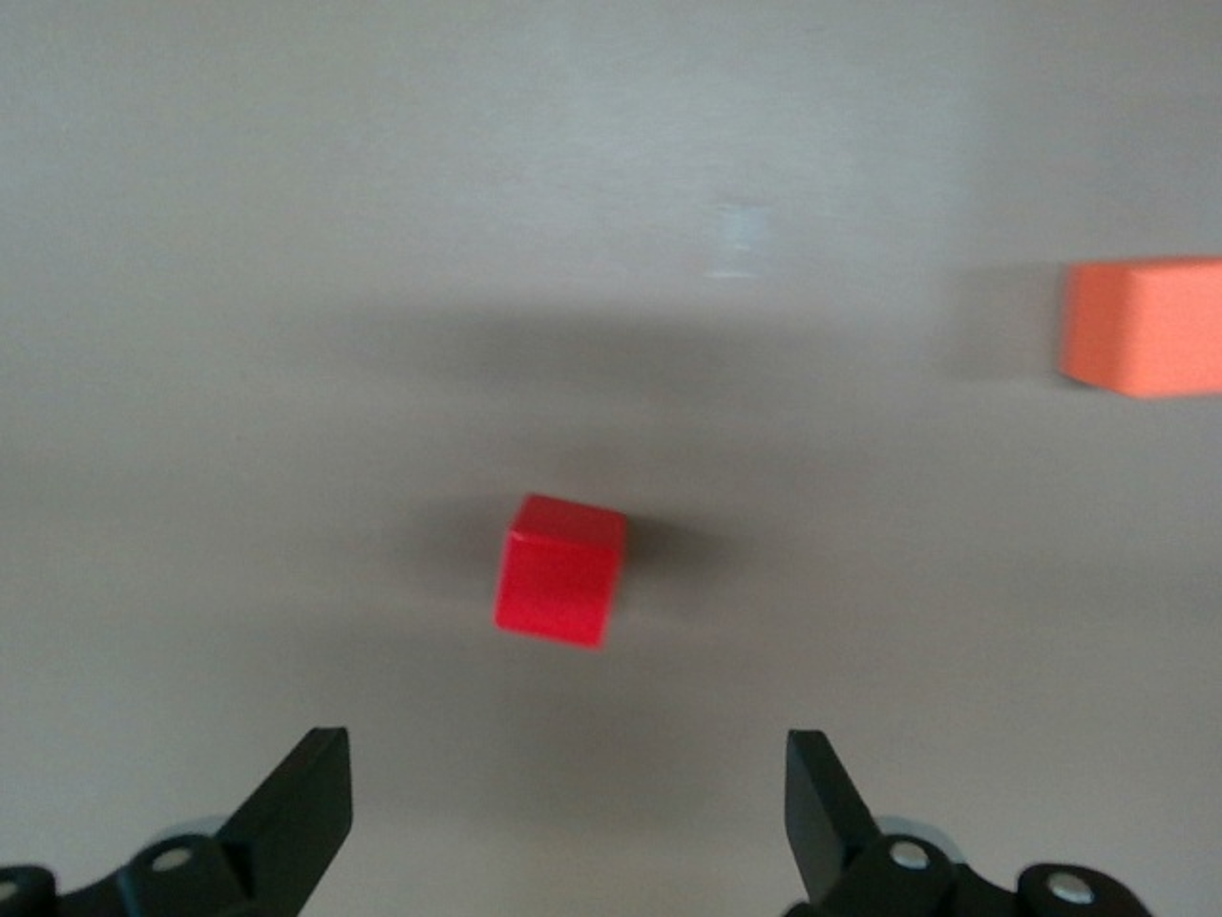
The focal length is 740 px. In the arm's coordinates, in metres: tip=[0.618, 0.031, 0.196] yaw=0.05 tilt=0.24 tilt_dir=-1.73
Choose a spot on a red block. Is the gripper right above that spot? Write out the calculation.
Red block: pixel (562, 562)
Spot straight below the gripper: (615, 463)
Error right in the picture ≈ -0.020 m
Error up in the picture ≈ -0.027 m
Picture right, in the arm's axes = (cos(yaw), sin(yaw)) = (cos(0.05), sin(0.05)) = (0.999, 0.050)
Picture up, in the arm's axes = (-sin(yaw), cos(yaw)) = (-0.050, 0.999)
Move = error right × picture right + error up × picture up = -0.020 × (0.999, 0.050) + (-0.027) × (-0.050, 0.999) = (-0.019, -0.028) m
New position = tip + move = (0.618, 0.031) + (-0.019, -0.028) = (0.599, 0.003) m
Distance to move = √((-0.019)² + (-0.028)²) = 0.034 m
Lined up (within 0.02 m)? 0.034 ≥ 0.02, so no
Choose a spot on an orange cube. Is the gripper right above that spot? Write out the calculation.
Orange cube: pixel (1142, 319)
Spot straight below the gripper: (615, 463)
Error right in the picture ≈ 0.207 m
Error up in the picture ≈ 0.070 m
Picture right, in the arm's axes = (cos(yaw), sin(yaw)) = (cos(0.05), sin(0.05)) = (0.999, 0.050)
Picture up, in the arm's axes = (-sin(yaw), cos(yaw)) = (-0.050, 0.999)
Move = error right × picture right + error up × picture up = 0.207 × (0.999, 0.050) + 0.070 × (-0.050, 0.999) = (0.203, 0.080) m
New position = tip + move = (0.618, 0.031) + (0.203, 0.080) = (0.821, 0.111) m
Distance to move = √(0.203² + 0.080²) = 0.218 m
Lined up (within 0.02 m)? 0.218 ≥ 0.02, so no
